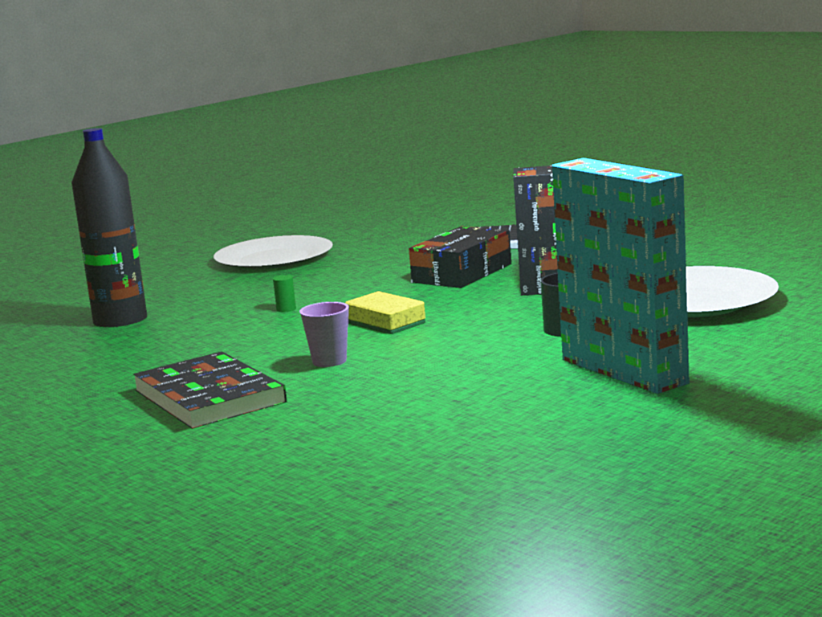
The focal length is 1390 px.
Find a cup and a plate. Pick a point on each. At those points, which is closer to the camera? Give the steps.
Cup: pixel (326, 333), depth ≈ 192.3 cm
Plate: pixel (273, 251), depth ≈ 261.4 cm
Comparison: 192.3 < 261.4
Answer: cup
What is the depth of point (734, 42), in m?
5.240
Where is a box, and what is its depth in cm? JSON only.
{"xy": [460, 256], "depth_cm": 226.4}
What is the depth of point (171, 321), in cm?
223.1
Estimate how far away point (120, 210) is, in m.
2.190
